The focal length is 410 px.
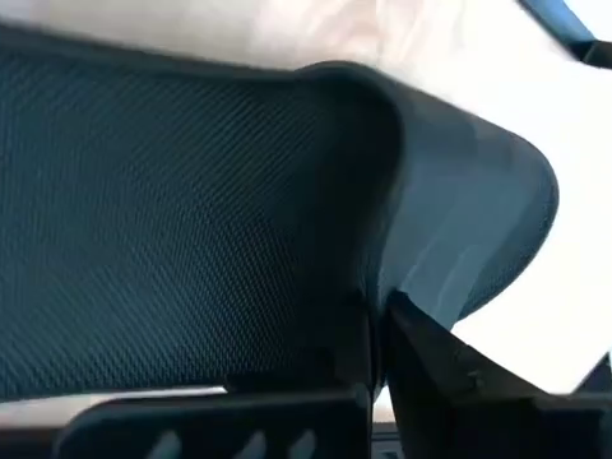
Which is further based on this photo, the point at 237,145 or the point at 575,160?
the point at 575,160

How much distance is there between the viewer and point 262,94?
0.131 metres

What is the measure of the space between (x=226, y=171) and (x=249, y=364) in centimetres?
6.2

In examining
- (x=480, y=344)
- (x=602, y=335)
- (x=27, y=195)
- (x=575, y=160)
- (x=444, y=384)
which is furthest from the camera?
(x=602, y=335)

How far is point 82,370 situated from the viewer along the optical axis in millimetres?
129

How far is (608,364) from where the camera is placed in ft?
1.081

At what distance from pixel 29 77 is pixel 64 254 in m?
0.048

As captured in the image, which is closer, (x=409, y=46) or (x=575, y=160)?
(x=409, y=46)

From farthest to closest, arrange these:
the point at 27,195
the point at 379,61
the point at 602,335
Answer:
the point at 602,335 > the point at 379,61 > the point at 27,195

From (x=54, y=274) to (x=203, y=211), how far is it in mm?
45

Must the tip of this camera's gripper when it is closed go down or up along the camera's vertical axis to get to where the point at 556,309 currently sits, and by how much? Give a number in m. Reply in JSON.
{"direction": "down", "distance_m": 0.034}

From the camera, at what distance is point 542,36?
0.158 meters

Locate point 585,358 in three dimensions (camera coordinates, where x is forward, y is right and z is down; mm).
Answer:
(322, 232, 108)

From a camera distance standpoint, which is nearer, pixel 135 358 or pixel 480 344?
pixel 135 358

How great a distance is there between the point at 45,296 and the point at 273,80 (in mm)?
93

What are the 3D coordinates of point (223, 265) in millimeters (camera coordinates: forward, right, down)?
(134, -26, 12)

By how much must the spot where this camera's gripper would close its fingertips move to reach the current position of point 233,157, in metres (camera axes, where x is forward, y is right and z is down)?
(0.022, -0.041, -0.042)

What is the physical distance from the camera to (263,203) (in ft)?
0.440

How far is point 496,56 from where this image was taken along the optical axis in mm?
155

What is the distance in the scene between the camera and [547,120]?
18.0 cm

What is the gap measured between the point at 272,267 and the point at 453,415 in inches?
3.52

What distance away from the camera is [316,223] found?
0.438 feet

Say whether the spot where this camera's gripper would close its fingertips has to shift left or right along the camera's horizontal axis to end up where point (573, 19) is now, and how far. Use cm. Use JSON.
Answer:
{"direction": "right", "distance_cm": 8.9}

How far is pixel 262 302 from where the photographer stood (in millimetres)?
136

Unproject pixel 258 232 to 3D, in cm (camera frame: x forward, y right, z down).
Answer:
(13.5, -1.5, 0.1)

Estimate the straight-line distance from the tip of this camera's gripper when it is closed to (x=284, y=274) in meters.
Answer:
0.038

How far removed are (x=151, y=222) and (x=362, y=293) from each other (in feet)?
0.224
